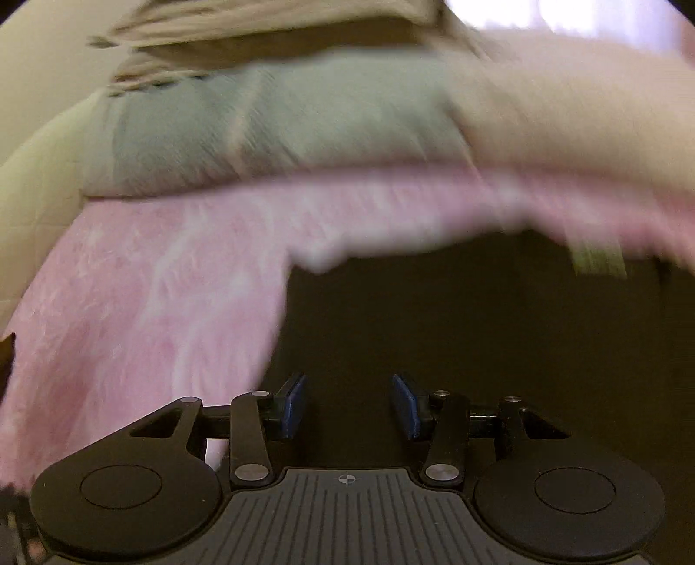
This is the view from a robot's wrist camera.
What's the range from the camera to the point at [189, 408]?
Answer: Maybe 7.9 cm.
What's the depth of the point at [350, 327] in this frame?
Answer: The camera is 14.1 cm from the point at [350, 327].
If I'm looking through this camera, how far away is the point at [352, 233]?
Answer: Its depth is about 19.0 cm.
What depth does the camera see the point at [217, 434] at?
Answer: Estimated at 7.9 cm.
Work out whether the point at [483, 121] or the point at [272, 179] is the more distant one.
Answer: The point at [272, 179] is the more distant one.
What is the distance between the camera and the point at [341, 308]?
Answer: Looks like 14.5 cm.
